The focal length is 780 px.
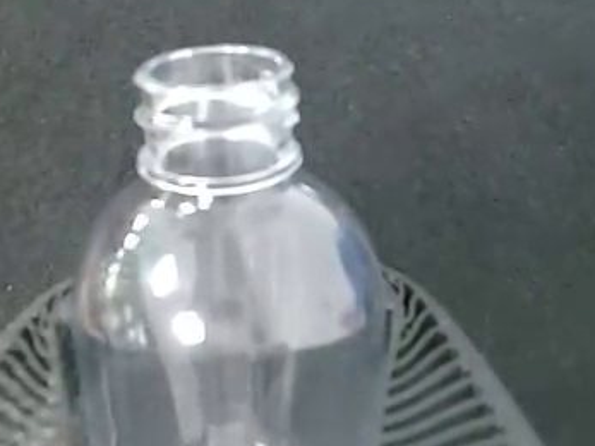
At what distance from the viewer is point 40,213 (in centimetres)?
21.7

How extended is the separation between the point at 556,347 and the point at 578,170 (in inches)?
2.08

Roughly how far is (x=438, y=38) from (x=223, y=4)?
0.07 metres

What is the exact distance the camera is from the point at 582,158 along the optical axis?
0.752 ft

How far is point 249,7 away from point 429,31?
57 mm

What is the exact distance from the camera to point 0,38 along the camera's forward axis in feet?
0.78

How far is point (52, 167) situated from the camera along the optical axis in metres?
0.22

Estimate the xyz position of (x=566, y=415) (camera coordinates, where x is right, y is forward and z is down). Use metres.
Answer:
(0.068, 0.203, 0.049)

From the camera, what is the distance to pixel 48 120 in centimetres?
22.7

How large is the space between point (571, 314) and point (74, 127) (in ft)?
0.49

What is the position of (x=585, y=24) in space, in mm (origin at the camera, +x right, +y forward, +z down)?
(89, 245, -62)

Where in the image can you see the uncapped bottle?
(234, 215)

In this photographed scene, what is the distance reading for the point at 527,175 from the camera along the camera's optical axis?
8.92 inches

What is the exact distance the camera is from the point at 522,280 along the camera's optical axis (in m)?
0.21

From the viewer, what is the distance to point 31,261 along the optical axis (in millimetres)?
212
